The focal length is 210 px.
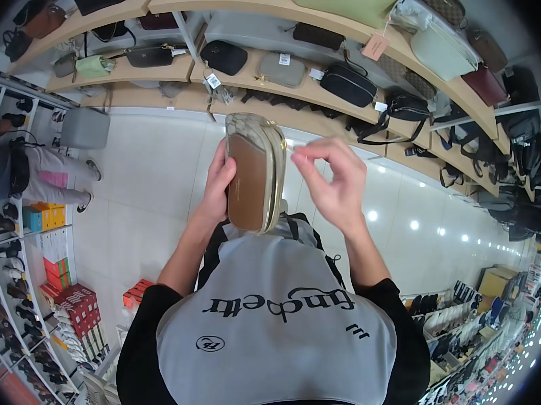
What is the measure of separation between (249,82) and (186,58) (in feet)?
1.032

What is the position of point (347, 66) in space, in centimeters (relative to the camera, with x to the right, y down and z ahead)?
(32.3, -55.4, 67.5)

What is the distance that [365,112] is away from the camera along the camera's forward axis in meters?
0.778

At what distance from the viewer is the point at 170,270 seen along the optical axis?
362mm

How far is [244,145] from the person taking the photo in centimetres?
27.3

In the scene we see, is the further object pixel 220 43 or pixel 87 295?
pixel 87 295

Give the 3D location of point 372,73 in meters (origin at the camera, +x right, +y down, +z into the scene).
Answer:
(0.453, -0.555, 0.696)

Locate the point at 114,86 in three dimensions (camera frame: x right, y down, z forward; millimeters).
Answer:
(-1119, -855, 1008)

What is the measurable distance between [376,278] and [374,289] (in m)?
0.040

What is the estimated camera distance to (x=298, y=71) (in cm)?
70.7

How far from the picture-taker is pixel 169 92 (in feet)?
3.299

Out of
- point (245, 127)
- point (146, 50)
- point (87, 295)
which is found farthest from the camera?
point (87, 295)

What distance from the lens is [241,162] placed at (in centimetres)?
28.7

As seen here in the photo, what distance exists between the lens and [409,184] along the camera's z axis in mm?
1750

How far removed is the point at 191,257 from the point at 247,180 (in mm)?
203

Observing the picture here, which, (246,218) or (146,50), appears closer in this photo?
(246,218)

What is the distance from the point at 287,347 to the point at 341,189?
0.201 meters

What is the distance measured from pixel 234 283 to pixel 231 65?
2.577 feet

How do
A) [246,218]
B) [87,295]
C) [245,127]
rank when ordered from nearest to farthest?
[245,127] < [246,218] < [87,295]

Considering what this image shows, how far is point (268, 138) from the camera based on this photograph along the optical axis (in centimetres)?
26.0

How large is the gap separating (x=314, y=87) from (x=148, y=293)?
0.892 metres

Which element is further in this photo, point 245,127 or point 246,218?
point 246,218

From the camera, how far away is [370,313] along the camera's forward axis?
235 millimetres
